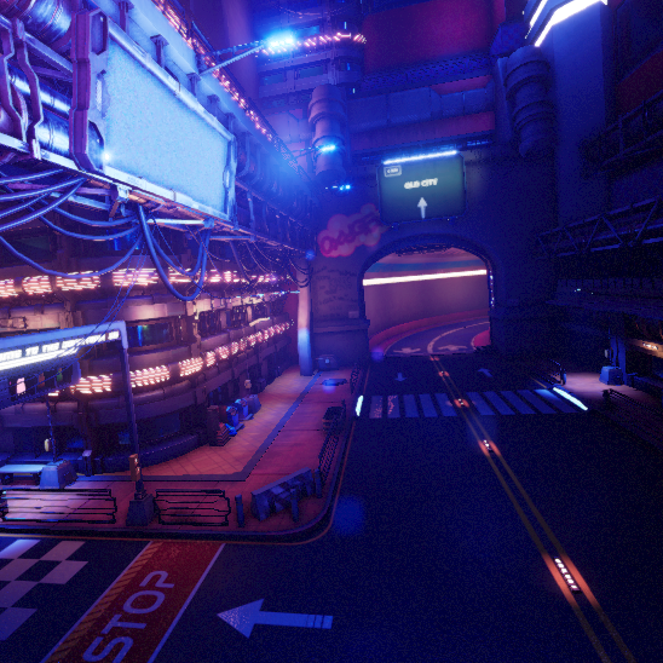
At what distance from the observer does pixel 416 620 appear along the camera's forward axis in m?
9.57

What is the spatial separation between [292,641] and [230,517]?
5.47 m

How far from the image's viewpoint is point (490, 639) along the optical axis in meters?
8.98

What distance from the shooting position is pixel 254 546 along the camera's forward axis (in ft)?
41.4

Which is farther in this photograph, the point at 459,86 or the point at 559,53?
the point at 459,86

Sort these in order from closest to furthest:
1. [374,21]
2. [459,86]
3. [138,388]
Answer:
[138,388]
[459,86]
[374,21]

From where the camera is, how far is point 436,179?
112 feet

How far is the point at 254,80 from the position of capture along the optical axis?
4380 centimetres

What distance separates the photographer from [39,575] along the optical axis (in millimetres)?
11964

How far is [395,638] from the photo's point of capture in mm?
9147

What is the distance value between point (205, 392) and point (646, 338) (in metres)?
25.6

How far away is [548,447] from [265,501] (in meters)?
12.7

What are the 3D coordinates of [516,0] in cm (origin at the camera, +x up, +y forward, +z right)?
(3259, 3699, 1808)

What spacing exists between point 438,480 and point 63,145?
1604cm

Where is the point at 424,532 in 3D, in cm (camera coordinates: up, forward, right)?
(-630, 1268, 288)

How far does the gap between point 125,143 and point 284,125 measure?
109ft

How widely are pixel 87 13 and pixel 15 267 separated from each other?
15.3 metres

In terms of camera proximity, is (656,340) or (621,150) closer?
(656,340)

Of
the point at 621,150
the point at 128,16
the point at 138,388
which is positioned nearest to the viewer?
the point at 128,16

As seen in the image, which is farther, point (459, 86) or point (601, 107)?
point (459, 86)

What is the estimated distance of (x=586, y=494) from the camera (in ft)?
46.3

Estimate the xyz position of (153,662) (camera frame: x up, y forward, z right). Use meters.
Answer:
(-7.36, 8.92, -4.01)

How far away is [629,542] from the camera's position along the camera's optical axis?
11.6 metres
